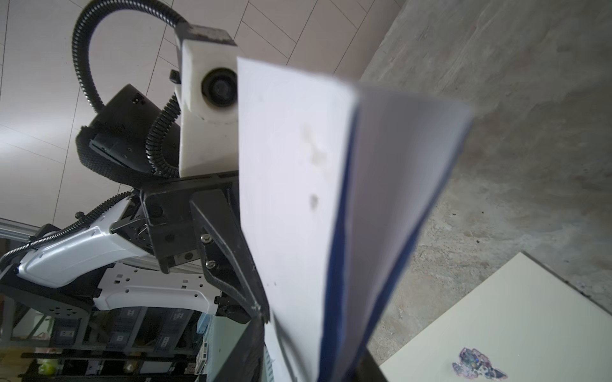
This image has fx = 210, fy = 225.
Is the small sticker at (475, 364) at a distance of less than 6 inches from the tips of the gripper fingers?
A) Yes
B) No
B) No
